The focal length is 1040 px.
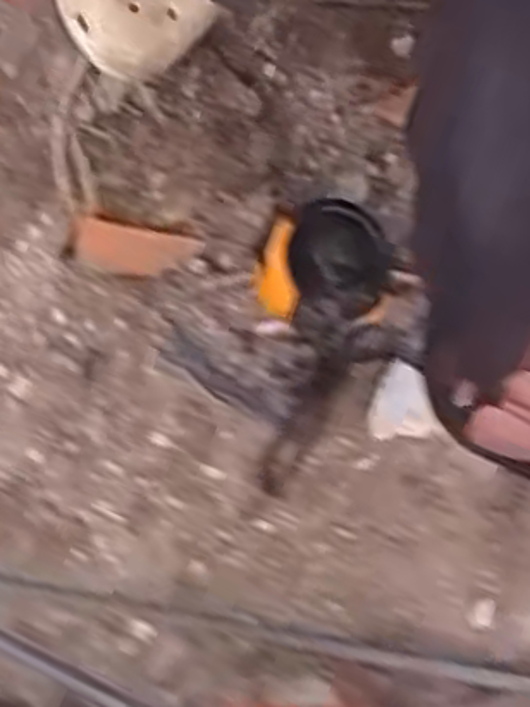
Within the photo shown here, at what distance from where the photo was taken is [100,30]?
57.1 centimetres

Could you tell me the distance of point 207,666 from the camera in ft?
1.992

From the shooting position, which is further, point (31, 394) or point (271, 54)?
point (271, 54)

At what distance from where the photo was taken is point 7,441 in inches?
22.84

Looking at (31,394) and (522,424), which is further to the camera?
(31,394)

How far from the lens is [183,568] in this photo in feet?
1.986

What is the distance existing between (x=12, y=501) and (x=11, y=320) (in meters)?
0.100

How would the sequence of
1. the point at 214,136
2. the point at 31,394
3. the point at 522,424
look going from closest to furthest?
the point at 522,424 → the point at 31,394 → the point at 214,136

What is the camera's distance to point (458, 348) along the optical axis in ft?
1.413

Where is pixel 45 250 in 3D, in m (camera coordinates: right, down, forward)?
(-0.126, -0.059, 0.588)

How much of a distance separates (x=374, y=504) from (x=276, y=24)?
1.015 feet

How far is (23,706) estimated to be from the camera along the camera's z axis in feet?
1.887

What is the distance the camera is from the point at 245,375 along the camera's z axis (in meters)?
0.617

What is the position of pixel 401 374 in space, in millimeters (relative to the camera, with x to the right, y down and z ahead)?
(81, 11, 643)

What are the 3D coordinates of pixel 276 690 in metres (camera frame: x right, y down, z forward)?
(0.004, 0.184, 0.607)

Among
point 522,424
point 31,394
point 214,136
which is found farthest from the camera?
point 214,136

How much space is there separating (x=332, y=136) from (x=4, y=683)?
38.5cm

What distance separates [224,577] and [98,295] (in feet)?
0.575

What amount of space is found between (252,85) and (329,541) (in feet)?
0.935

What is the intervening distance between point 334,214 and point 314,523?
0.594 feet

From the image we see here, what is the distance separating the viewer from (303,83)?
677 millimetres

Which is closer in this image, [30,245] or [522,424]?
[522,424]

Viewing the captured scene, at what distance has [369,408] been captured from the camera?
645 mm
